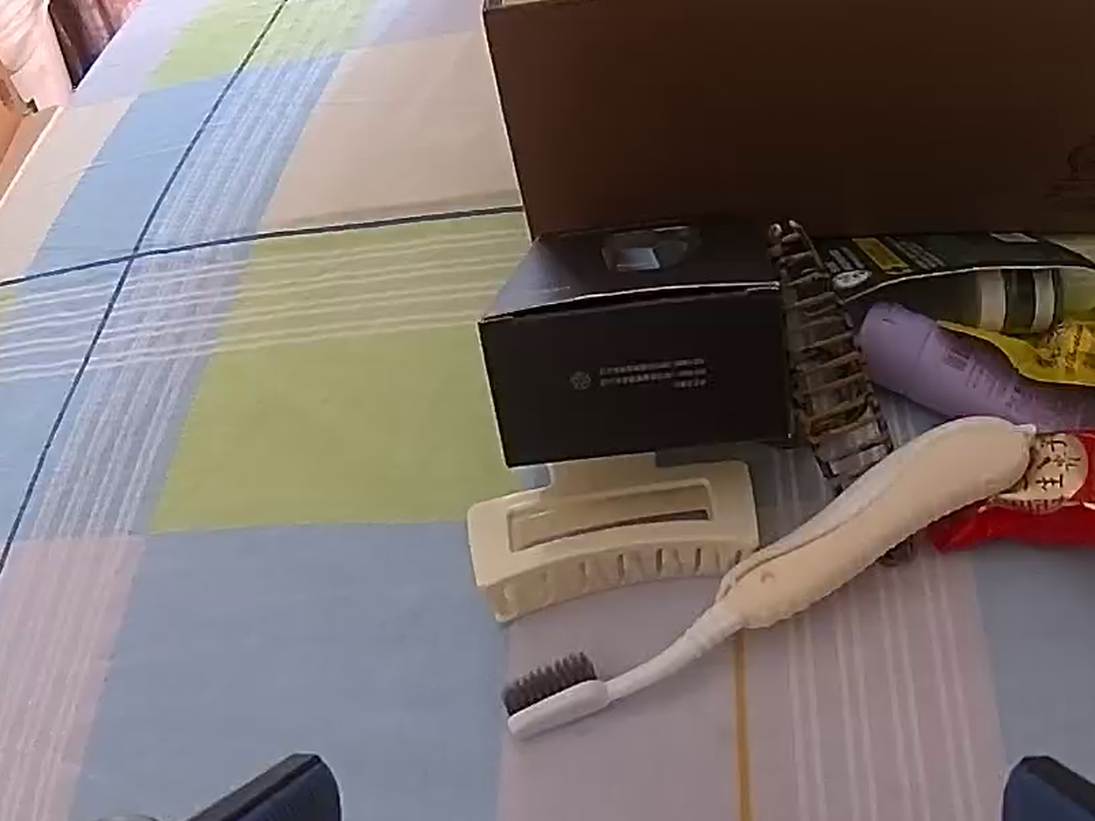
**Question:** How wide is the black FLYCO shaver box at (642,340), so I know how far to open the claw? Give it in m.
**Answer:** 0.082m

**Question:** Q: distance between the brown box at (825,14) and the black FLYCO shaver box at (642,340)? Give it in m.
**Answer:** 0.147m

